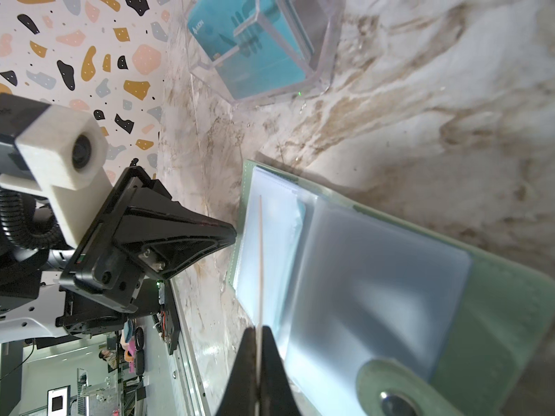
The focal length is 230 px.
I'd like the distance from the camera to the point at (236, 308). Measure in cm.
Estimated at 20.5 centimetres.
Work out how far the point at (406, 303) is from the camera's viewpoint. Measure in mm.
The depth is 86 millimetres.
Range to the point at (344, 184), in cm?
About 11.5 centimetres from the camera.
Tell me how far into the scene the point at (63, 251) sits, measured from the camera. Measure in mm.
Depth: 175 millimetres.
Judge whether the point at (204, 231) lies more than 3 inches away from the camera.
Yes
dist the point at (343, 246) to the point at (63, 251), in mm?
Looks like 215 millimetres.
